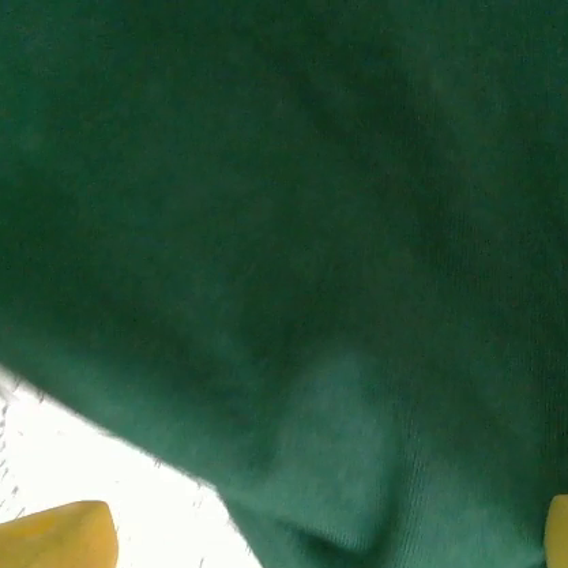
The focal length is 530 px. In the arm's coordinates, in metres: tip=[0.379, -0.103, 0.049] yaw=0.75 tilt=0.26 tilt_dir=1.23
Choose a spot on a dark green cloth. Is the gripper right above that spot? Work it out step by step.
Dark green cloth: pixel (392, 264)
Going straight down, the gripper lands at: (322, 500)
Gap right in the image ≈ 0.018 m
Gap up in the image ≈ 0.041 m
Image right, in the arm's axes = (cos(yaw), sin(yaw)) = (cos(0.75), sin(0.75)) = (0.732, 0.682)
Image up, in the arm's axes = (-sin(yaw), cos(yaw)) = (-0.682, 0.732)
Move = gap right * image right + gap up * image up = 0.018 * (0.732, 0.682) + 0.041 * (-0.682, 0.732) = (-0.015, 0.042) m
New position = tip + move = (0.379, -0.103) + (-0.015, 0.042) = (0.364, -0.061) m
Distance to move = sqrt((-0.015)^2 + 0.042^2) = 0.045 m
Lined up (within 0.02 m)? 0.045 >= 0.02, so no
